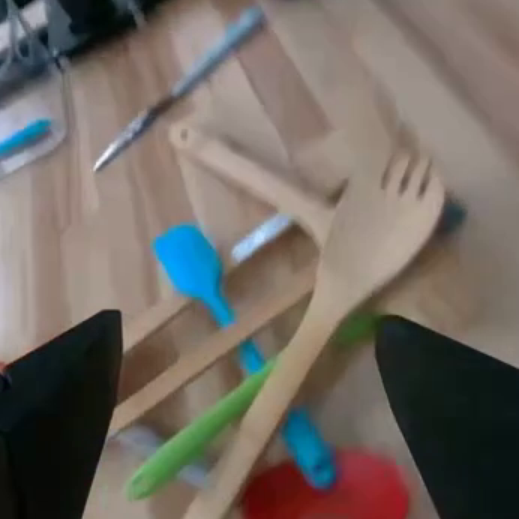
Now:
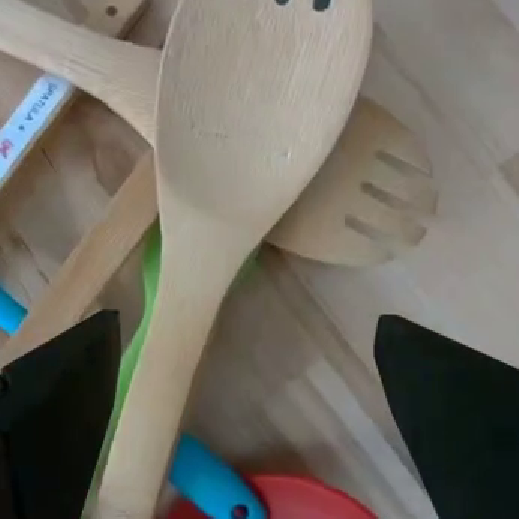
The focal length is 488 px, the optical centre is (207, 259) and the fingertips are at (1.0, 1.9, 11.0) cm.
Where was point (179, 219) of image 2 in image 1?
[325, 280]
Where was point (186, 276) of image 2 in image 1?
[320, 311]
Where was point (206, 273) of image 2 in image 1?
[331, 309]
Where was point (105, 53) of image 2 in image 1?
[312, 206]
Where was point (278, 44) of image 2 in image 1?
[395, 210]
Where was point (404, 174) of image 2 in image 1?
[460, 290]
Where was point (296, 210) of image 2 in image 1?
[390, 295]
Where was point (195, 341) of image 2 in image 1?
[314, 350]
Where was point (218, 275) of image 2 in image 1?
[337, 312]
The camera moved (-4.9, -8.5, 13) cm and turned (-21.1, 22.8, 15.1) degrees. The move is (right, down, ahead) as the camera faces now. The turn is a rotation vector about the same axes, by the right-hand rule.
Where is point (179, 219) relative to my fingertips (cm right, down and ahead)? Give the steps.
Same point in image 1: (325, 280)
Lens distortion: small
Without the rotation = (325, 280) rotated by (21.1, -22.8, -15.1) degrees = (105, 88)
Shift in y = 88 - 219 = -131 px
Pixels from centre = 88 - 259 = -171 px
Depth = (focal length * move down - pixels from centre * move ahead) / shift = (488 * (-8.5) - (-171) * 13) / (-131) = (-4148 - (-2223)) / (-131) = -1925 / (-131) = 14.7 cm
Right of the camera = (x - centre x) * depth / focal length = (179 - 207) * 14.7 / 488 = -0.8 cm
Down from the camera = (y - centre y) * depth / focal length = (219 - 259) * 14.7 / 488 = -1.2 cm
Offset = (right, down, depth) - fingertips = (-0.8, -1.2, 14.7) - (1.0, 1.9, 11.0) = (-1.8, -3.1, 3.7) cm
Between the fingers? no
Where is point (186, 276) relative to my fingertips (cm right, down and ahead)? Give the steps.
Same point in image 1: (320, 311)
Lens distortion: small
Without the rotation = (320, 311) rotated by (21.1, -22.8, -15.1) degrees = (109, 122)
Shift in y = 122 - 276 = -154 px
Pixels from centre = 122 - 259 = -137 px
Depth = (focal length * move down - pixels from centre * move ahead) / shift = (488 * (-8.5) - (-137) * 13) / (-154) = (-4148 - (-1781)) / (-154) = -2367 / (-154) = 15.4 cm
Right of the camera = (x - centre x) * depth / focal length = (186 - 207) * 15.4 / 488 = -0.7 cm
Down from the camera = (y - centre y) * depth / focal length = (276 - 259) * 15.4 / 488 = 0.5 cm
Offset = (right, down, depth) - fingertips = (-0.7, 0.5, 15.4) - (1.0, 1.9, 11.0) = (-1.7, -1.4, 4.4) cm
Between the fingers? no
